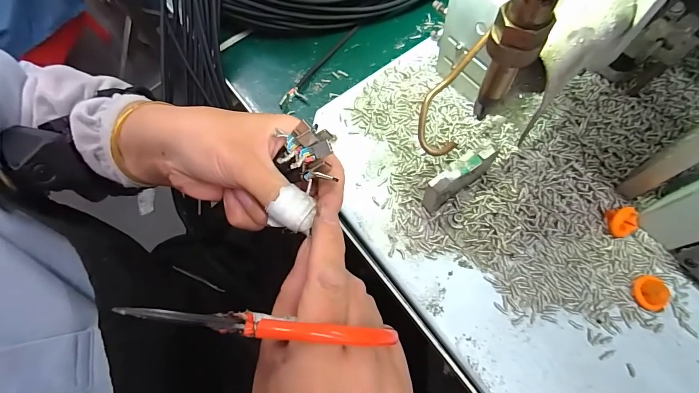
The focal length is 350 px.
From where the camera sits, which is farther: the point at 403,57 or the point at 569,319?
the point at 403,57

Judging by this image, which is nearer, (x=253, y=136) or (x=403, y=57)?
(x=253, y=136)

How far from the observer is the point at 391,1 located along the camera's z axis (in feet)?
1.005

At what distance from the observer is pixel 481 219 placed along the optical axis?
235 mm

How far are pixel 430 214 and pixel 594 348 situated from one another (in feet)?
0.406

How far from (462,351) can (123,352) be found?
18.3 centimetres

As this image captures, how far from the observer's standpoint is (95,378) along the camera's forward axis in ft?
0.622

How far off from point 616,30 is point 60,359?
1.001ft

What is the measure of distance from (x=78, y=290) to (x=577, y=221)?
1.004 ft

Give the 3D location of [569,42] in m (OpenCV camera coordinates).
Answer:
(0.091, -0.064, 0.144)

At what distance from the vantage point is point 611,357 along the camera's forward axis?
0.672ft

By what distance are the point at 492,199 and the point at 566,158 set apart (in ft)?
0.215

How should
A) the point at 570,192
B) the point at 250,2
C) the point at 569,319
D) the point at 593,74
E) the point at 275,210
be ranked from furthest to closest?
the point at 250,2 → the point at 593,74 → the point at 570,192 → the point at 569,319 → the point at 275,210

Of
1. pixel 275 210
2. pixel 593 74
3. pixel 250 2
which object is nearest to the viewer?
pixel 275 210

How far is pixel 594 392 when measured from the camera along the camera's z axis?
19.9cm

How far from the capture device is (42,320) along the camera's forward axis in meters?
0.178

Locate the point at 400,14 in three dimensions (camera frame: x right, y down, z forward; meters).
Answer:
(0.049, -0.175, 0.337)

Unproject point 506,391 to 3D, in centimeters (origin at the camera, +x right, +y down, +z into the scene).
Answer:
(9.1, 11.3, 20.2)

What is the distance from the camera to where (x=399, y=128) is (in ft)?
0.895

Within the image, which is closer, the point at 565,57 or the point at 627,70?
the point at 565,57

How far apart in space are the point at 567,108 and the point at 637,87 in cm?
5.6

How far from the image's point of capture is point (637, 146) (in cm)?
24.8

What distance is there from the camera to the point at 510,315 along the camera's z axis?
21.8 cm
